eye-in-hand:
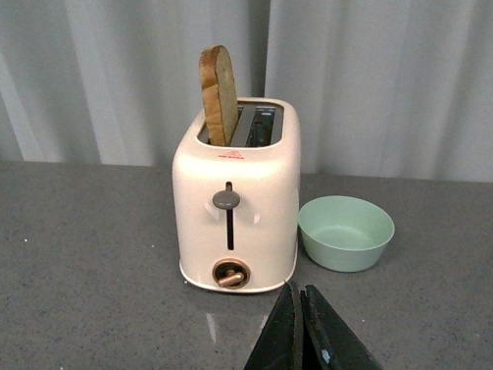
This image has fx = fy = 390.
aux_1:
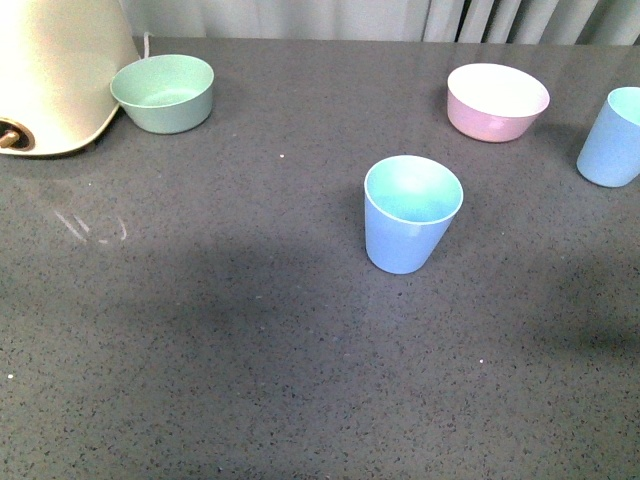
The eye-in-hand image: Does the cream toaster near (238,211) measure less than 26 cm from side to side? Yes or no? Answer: yes
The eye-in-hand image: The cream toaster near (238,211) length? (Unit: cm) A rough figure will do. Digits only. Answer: 18
